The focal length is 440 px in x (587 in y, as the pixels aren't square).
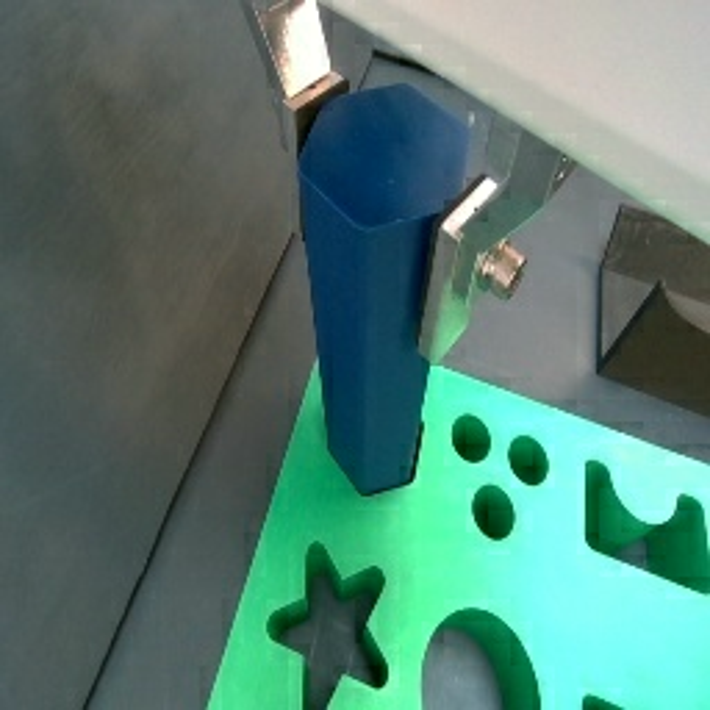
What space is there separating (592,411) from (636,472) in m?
0.076

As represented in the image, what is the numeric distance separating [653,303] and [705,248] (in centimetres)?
11.4

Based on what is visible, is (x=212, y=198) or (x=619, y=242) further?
(x=619, y=242)

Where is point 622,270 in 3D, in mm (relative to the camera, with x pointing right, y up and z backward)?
(223, 53, -348)

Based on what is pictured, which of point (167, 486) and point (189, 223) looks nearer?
point (167, 486)

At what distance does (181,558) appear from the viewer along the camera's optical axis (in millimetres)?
252

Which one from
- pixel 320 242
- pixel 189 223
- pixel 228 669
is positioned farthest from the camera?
pixel 189 223

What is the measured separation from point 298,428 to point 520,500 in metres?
0.118

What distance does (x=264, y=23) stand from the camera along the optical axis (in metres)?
0.121

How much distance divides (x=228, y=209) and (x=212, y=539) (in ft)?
0.554

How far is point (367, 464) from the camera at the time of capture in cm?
19.3

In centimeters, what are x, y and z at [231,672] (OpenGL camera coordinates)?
(-5.0, -10.2, -18.7)

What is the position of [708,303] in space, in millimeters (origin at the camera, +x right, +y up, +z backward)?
(284, 32, -337)

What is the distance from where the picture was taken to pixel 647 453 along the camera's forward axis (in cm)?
23.5

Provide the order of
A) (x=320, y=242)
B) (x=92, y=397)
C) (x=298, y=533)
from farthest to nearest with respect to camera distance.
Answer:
1. (x=92, y=397)
2. (x=298, y=533)
3. (x=320, y=242)

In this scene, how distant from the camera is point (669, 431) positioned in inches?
11.73

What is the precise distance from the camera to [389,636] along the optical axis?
0.637ft

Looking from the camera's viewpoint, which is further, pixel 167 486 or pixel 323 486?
pixel 167 486

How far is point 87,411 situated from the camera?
228mm

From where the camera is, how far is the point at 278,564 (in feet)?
0.669

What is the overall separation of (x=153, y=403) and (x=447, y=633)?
0.634 ft

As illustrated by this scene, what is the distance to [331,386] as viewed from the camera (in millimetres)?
178

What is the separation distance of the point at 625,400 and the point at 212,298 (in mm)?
294
